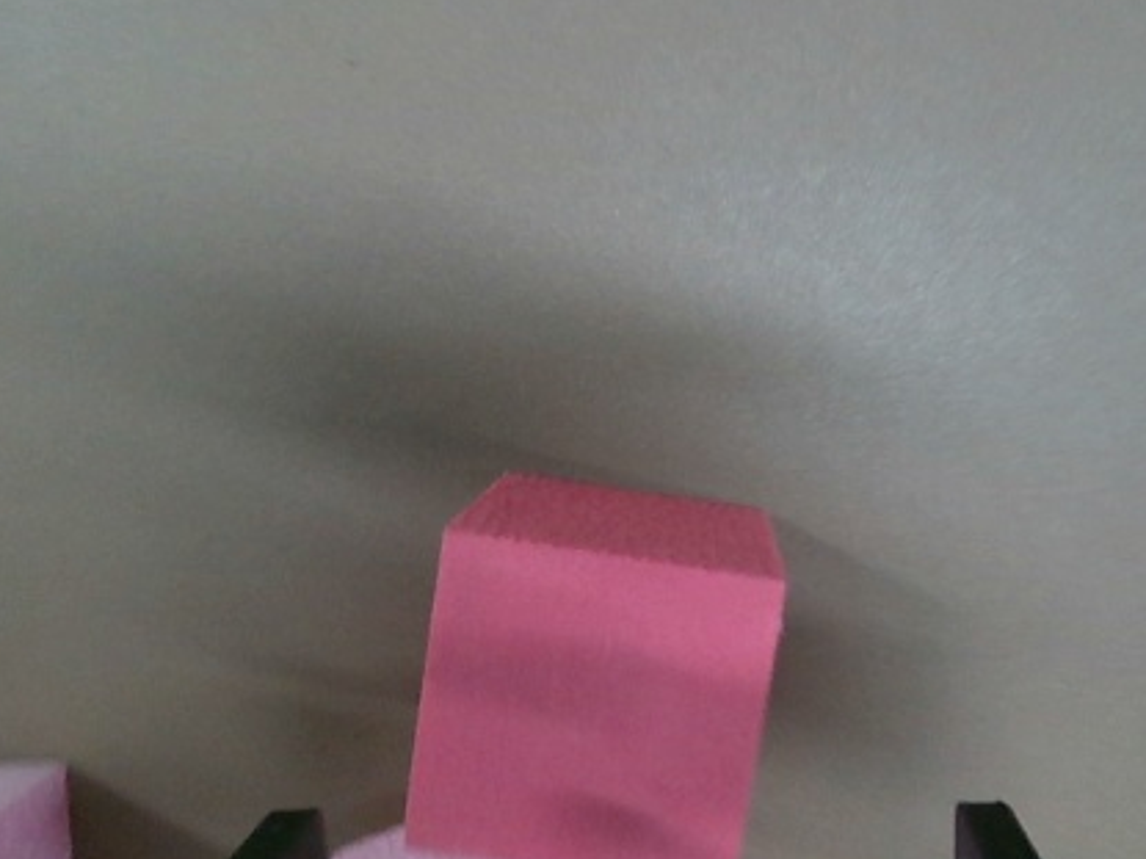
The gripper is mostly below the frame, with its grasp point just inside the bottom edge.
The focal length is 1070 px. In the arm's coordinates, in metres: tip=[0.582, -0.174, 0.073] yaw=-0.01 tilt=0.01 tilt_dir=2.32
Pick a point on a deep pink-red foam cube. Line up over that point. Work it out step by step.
Deep pink-red foam cube: pixel (608, 680)
Where the gripper would land: (647, 784)
Gap right in the image ~ -0.006 m
Gap up in the image ~ 0.018 m
Image right, in the arm's axes = (cos(yaw), sin(yaw)) = (cos(-0.01), sin(-0.01)) = (1.000, -0.010)
Image up, in the arm's axes = (-sin(yaw), cos(yaw)) = (0.010, 1.000)
Move = gap right * image right + gap up * image up = -0.006 * (1.000, -0.010) + 0.018 * (0.010, 1.000) = (-0.006, 0.018) m
Goal = tip + move = (0.582, -0.174) + (-0.006, 0.018) = (0.576, -0.156) m
Length of the move = sqrt((-0.006)**2 + 0.018**2) = 0.019 m
Lined up already (within 0.02 m)? 0.019 < 0.02, so yes
